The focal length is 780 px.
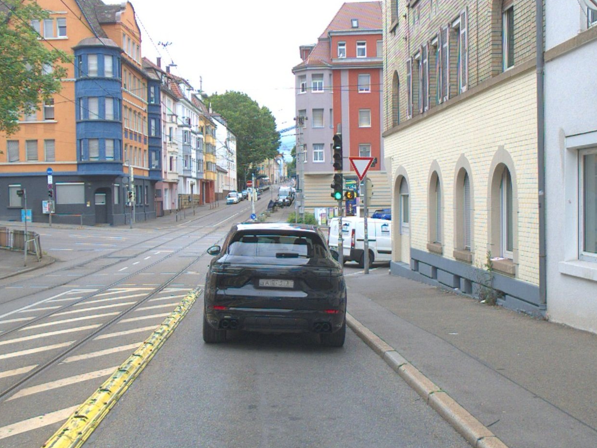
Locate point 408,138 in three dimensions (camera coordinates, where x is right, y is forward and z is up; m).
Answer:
(3.24, 23.15, 2.40)

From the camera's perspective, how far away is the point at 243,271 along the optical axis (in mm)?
10036

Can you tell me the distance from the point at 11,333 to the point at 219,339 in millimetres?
3549

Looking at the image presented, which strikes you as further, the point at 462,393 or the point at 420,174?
the point at 420,174

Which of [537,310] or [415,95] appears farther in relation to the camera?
[415,95]

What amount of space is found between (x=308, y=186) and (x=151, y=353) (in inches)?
2740

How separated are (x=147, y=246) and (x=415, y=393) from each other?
120ft

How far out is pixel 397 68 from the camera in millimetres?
24795

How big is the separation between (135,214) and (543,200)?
66728mm

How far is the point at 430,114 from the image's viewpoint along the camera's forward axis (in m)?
19.9

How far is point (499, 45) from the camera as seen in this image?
14930 millimetres

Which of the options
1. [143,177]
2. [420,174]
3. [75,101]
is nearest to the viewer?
[420,174]

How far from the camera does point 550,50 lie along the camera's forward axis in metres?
12.0

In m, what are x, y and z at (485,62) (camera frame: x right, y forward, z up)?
(3.69, 15.53, 3.03)

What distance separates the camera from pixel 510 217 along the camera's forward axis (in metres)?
14.9

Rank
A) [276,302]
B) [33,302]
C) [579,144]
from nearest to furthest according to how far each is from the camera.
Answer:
[276,302] < [579,144] < [33,302]

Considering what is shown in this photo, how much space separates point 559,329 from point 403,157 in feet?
43.2

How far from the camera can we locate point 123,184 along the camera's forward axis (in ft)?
218

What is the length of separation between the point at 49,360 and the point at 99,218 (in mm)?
59585

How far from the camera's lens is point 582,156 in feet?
37.5

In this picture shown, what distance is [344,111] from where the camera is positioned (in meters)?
78.6

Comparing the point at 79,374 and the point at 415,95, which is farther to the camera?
the point at 415,95

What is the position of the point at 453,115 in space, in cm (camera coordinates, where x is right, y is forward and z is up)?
(354, 1795, 236)
